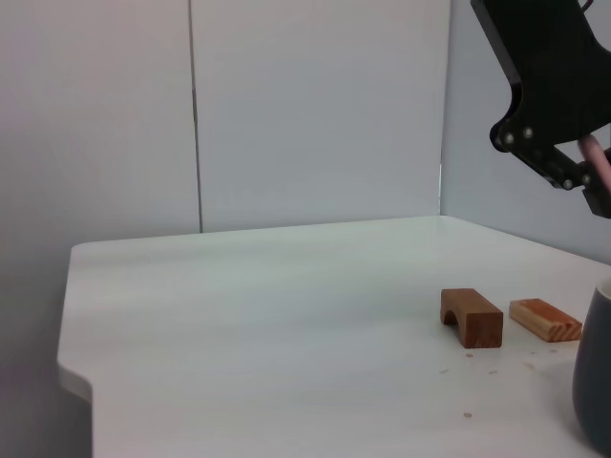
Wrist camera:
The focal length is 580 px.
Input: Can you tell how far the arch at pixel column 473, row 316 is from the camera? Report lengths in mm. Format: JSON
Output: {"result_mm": 442}
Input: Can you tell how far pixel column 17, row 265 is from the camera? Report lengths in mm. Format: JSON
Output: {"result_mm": 780}
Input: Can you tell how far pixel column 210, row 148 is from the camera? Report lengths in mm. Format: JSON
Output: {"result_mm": 837}
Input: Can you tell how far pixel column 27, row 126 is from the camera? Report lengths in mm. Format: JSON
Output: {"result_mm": 752}
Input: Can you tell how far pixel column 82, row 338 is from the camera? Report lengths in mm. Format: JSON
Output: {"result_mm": 469}
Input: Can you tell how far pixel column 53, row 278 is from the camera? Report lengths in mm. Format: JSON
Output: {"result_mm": 794}
